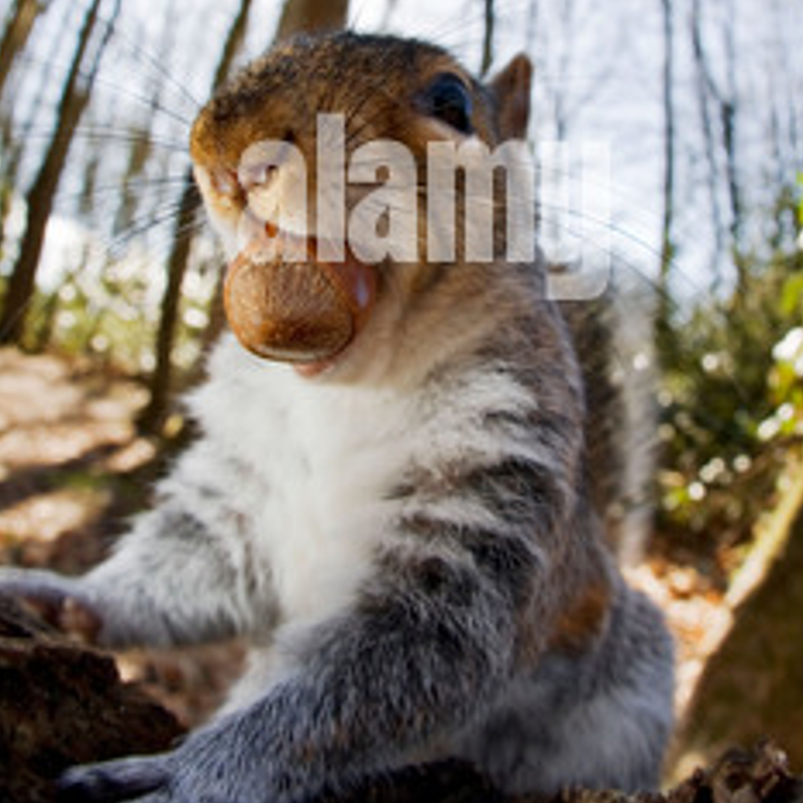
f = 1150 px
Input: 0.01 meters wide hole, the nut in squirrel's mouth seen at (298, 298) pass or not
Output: no
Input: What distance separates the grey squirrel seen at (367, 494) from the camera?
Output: ~0.234 meters
